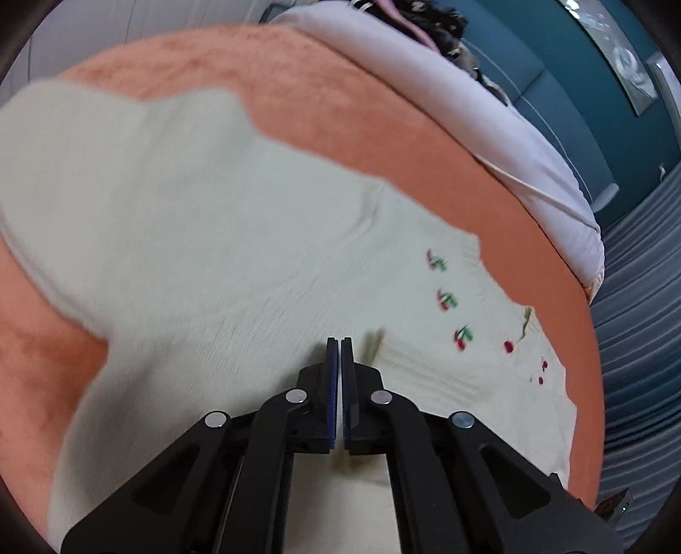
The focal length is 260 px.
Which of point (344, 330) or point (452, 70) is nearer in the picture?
point (344, 330)

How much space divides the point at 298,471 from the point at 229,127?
0.20 metres

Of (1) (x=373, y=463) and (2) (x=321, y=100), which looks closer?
(1) (x=373, y=463)

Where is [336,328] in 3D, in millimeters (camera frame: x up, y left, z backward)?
(-27, 1, -137)

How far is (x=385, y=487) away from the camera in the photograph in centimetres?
10.7

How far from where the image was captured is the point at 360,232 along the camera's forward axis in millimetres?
176

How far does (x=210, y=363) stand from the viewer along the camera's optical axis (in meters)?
0.10

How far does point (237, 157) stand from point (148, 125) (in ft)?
0.24

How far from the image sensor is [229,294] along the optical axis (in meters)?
0.11

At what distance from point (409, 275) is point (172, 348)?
0.16m

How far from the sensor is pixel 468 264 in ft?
0.78

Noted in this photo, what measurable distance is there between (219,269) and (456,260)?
0.20m

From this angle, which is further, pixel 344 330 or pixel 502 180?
pixel 502 180

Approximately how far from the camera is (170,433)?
0.07 metres

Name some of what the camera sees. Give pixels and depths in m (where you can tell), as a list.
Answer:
- striped rug (639, 298)
- cream knit sweater (212, 212): 0.123 m
- orange blanket (340, 106): 0.290 m
- teal wall (574, 85)
- white duvet (468, 106): 0.464 m

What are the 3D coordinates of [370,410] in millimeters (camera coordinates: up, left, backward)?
(-42, -10, -75)

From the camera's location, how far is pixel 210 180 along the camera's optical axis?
0.13 metres

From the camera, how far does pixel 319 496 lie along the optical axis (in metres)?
0.09
